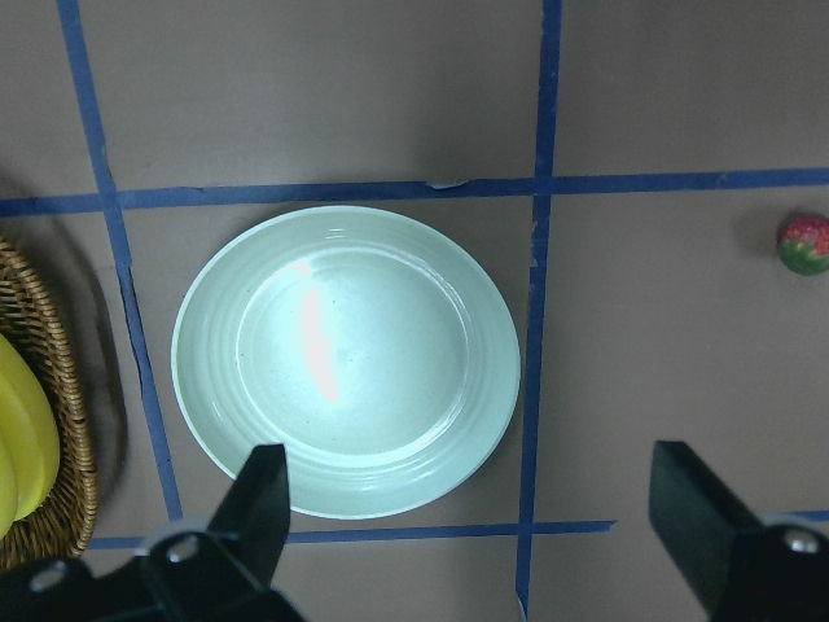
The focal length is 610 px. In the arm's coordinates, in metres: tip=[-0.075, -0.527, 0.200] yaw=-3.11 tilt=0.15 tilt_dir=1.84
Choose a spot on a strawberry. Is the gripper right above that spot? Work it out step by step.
Strawberry: pixel (805, 236)
Spot straight below the gripper: (440, 264)
Error right in the picture ≈ 0.196 m
Error up in the picture ≈ 0.012 m
Picture right, in the arm's axes = (cos(yaw), sin(yaw)) = (cos(-3.11), sin(-3.11)) = (-1.000, -0.032)
Picture up, in the arm's axes = (-sin(yaw), cos(yaw)) = (0.032, -1.000)
Move = error right · picture right + error up · picture up = 0.196 · (-1.000, -0.032) + 0.012 · (0.032, -1.000) = (-0.196, -0.018) m
Target = tip + move = (-0.075, -0.527) + (-0.196, -0.018) = (-0.271, -0.545) m
Length of the move = √((-0.196)² + (-0.018)²) = 0.197 m
Lined up (within 0.02 m)? 0.197 ≥ 0.02, so no
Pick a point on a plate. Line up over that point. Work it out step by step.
Plate: pixel (343, 336)
Spot straight below the gripper: (440, 264)
Error right in the picture ≈ -0.057 m
Error up in the picture ≈ -0.044 m
Picture right, in the arm's axes = (cos(yaw), sin(yaw)) = (cos(-3.11), sin(-3.11)) = (-1.000, -0.032)
Picture up, in the arm's axes = (-sin(yaw), cos(yaw)) = (0.032, -1.000)
Move = error right · picture right + error up · picture up = -0.057 · (-1.000, -0.032) + (-0.044) · (0.032, -1.000) = (0.056, 0.046) m
Target = tip + move = (-0.075, -0.527) + (0.056, 0.046) = (-0.019, -0.481) m
Length of the move = √(0.056² + 0.046²) = 0.072 m
Lined up to begin with (within 0.02 m)? 0.072 ≥ 0.02, so no
